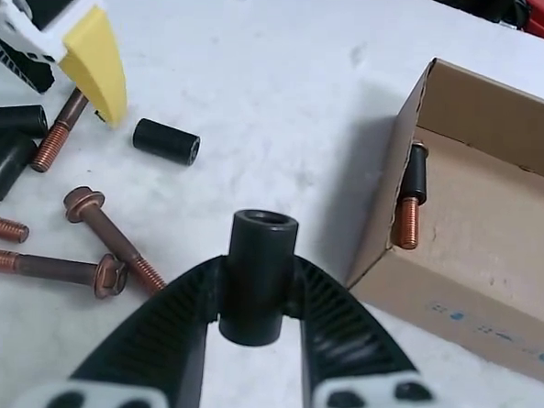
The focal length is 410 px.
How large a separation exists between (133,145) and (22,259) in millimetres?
85

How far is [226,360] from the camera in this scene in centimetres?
18.4

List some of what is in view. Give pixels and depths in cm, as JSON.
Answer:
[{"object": "upright sleeve", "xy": [262, 238], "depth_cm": 11.2}, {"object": "cardboard box", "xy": [460, 307], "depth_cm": 18.2}]

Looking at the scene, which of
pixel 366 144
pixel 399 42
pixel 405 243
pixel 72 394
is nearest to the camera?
pixel 72 394

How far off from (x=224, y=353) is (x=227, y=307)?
0.076 metres

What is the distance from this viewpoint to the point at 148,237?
0.209m

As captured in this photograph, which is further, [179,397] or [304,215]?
[304,215]

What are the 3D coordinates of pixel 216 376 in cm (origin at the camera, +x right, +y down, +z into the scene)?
(-2.4, 7.5, 18.0)

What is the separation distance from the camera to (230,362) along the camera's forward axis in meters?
0.184

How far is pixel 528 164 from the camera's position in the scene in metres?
0.274

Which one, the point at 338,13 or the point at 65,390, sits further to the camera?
the point at 338,13

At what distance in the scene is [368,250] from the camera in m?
0.200

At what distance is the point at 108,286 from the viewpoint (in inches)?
7.14

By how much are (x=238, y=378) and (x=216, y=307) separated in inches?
3.21

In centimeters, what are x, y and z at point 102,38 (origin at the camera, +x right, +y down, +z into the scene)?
(-7.9, -7.7, 19.4)

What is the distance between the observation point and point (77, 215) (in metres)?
0.200

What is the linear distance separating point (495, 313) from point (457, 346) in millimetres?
40

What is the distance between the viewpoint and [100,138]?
238 mm
